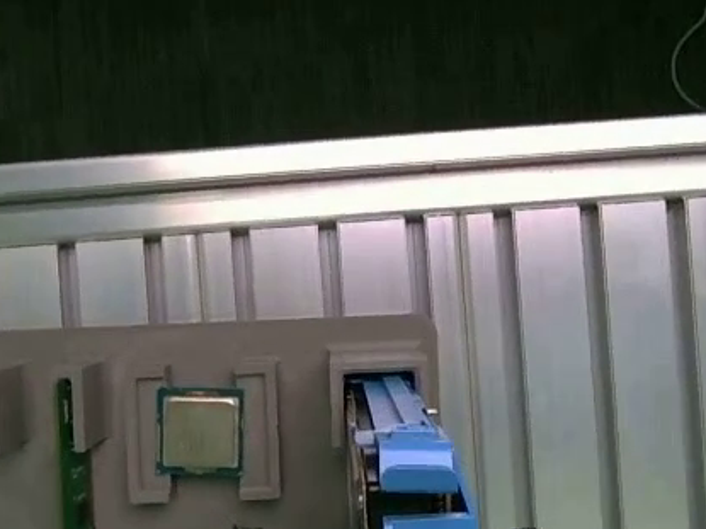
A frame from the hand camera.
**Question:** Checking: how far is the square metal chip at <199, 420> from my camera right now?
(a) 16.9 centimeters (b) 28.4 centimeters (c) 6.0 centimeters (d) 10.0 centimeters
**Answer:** (b)

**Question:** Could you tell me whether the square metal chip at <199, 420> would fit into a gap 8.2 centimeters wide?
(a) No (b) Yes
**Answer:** (b)

